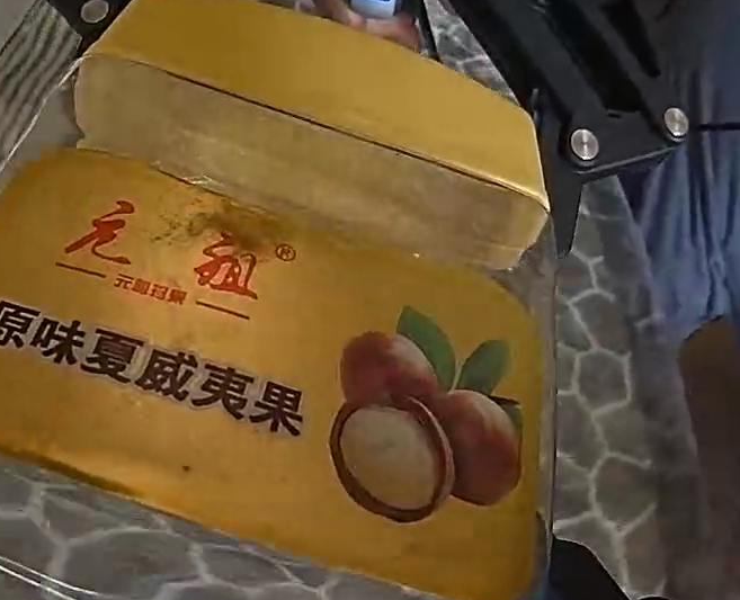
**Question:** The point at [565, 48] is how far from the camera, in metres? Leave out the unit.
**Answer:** 0.160

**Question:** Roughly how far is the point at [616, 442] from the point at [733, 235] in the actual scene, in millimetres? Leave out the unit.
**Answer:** 171

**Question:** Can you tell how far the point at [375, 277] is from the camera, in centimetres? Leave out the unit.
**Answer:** 9.8

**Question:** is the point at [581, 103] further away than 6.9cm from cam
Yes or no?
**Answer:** Yes

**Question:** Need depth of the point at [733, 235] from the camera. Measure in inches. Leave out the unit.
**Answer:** 13.8

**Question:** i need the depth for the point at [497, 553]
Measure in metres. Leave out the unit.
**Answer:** 0.082

